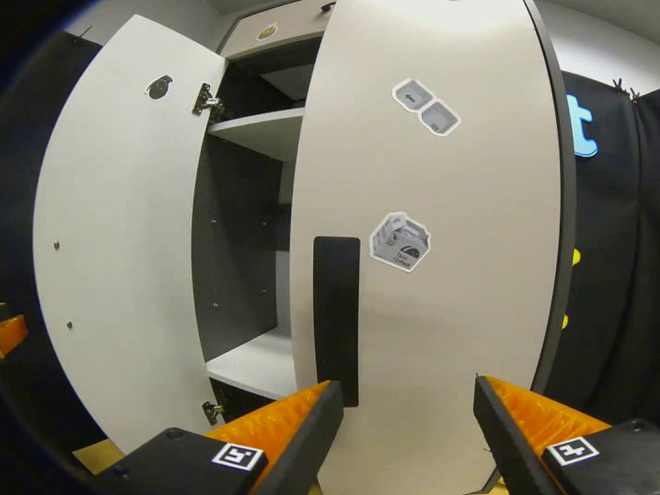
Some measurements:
- distance camera to the point at (281, 161): 65.8 cm
- distance camera to the point at (332, 97): 29.4 cm
- distance from camera to the point at (596, 375): 64.8 cm
- lens-to-point at (354, 118) distance: 28.5 cm
